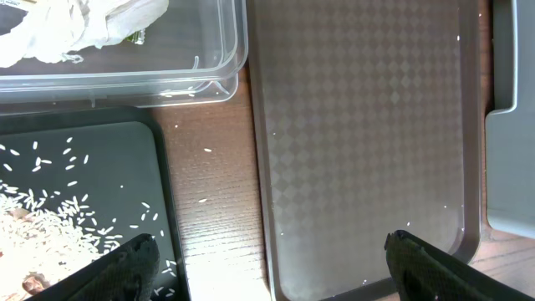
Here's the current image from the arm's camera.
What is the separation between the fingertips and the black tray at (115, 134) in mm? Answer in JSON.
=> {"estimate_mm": 188}
